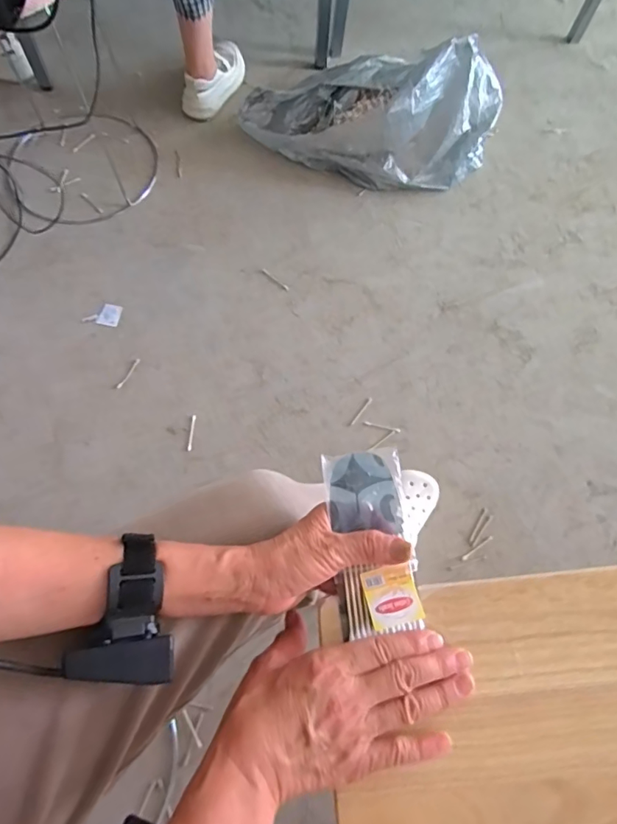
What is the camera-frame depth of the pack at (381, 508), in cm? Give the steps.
Edge pixels: (361, 452), (385, 632)
Physical size across the line of sight ≈ 14.5 cm
Size in the image = √((385 − 361)² + (632 − 452)²) = 182 px
Focal length ≈ 480 px
Distance = focal length × physical size ÷ size in the image = 480 × 14.5 ÷ 182 = 38.2 cm
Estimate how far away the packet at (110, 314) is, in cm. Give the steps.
Edge pixels: (97, 315), (119, 320)
Physical size across the line of sight ≈ 5.0 cm
Size in the image = √((119 − 97)² + (320 − 315)²) = 23 px
Distance = focal length × physical size ÷ size in the image = 480 × 5.0 ÷ 23 = 104.3 cm
